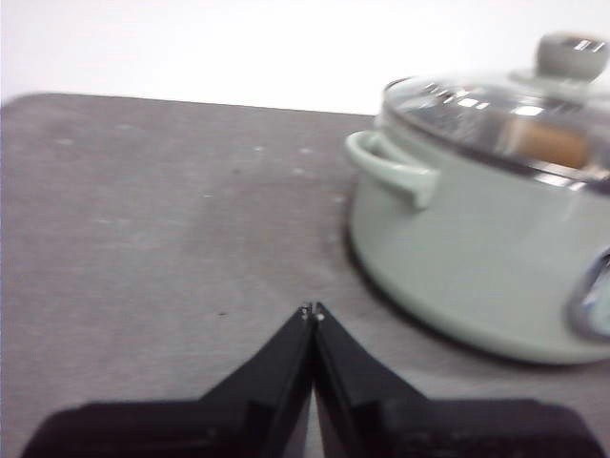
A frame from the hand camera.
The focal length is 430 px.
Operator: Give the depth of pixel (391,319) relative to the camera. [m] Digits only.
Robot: 0.320
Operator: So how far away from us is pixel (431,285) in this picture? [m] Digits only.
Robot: 0.280
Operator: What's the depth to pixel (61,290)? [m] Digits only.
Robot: 0.303
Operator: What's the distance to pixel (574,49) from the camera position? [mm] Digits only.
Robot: 279
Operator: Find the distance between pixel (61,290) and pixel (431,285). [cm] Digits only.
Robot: 25.2
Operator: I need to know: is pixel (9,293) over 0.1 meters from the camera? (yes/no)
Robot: yes
